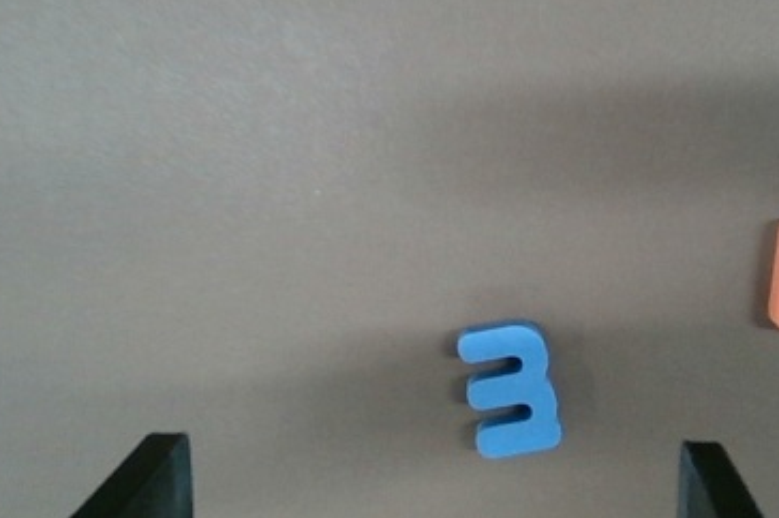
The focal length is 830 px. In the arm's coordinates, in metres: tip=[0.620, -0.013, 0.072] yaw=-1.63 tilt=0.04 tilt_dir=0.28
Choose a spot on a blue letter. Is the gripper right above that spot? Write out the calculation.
Blue letter: at (521, 384)
Spot straight below the gripper: (456, 371)
Error right in the picture: about 0.018 m
Error up in the picture: about -0.002 m
Picture right, in the arm's axes = (cos(yaw), sin(yaw)) = (cos(-1.63), sin(-1.63)) = (-0.059, -0.998)
Picture up, in the arm's axes = (-sin(yaw), cos(yaw)) = (0.998, -0.059)
Move = error right * picture right + error up * picture up = 0.018 * (-0.059, -0.998) + (-0.002) * (0.998, -0.059) = (-0.003, -0.018) m
Target = tip + move = (0.620, -0.013) + (-0.003, -0.018) = (0.617, -0.031) m
Length of the move = sqrt((-0.003)^2 + (-0.018)^2) = 0.018 m
Lined up (within 0.02 m)? 0.018 < 0.02, so yes
